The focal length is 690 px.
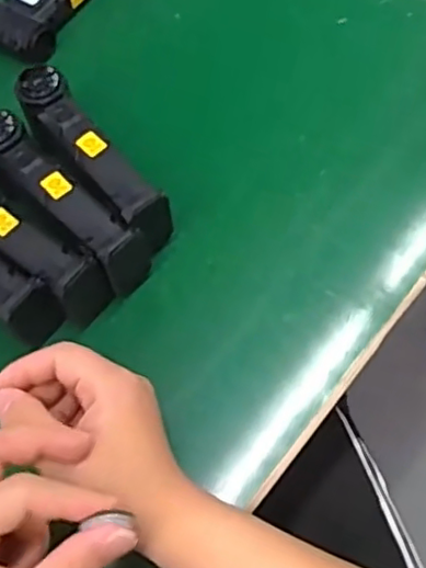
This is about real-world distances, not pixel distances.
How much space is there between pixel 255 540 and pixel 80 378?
13.6 centimetres

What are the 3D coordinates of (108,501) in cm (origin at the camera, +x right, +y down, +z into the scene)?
(-5.3, 11.2, 36.6)

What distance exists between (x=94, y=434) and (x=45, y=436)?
0.027 meters

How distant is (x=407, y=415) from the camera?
3.895 feet

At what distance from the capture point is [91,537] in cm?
35.4

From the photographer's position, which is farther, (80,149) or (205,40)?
(205,40)

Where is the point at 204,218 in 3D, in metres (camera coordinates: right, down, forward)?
(-0.006, -0.052, 0.539)

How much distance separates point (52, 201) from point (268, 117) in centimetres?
20.1

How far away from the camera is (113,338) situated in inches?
19.69

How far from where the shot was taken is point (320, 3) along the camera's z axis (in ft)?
2.055

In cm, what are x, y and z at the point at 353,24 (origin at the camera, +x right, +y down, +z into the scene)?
(12.8, -23.7, 61.2)

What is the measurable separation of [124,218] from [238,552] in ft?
0.737

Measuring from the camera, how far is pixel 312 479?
59.1cm

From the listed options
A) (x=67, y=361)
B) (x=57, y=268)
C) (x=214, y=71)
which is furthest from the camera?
(x=214, y=71)

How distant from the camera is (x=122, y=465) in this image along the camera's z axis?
393 mm

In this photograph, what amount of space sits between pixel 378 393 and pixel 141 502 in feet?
2.871

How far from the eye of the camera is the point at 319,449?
610mm

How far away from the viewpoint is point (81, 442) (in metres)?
0.389

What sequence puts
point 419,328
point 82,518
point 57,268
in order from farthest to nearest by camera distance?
point 419,328 > point 57,268 > point 82,518

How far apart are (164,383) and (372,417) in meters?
0.765

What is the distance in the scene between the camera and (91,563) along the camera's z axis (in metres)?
0.352

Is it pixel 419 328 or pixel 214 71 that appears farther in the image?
pixel 419 328

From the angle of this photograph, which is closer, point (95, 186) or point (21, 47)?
point (95, 186)
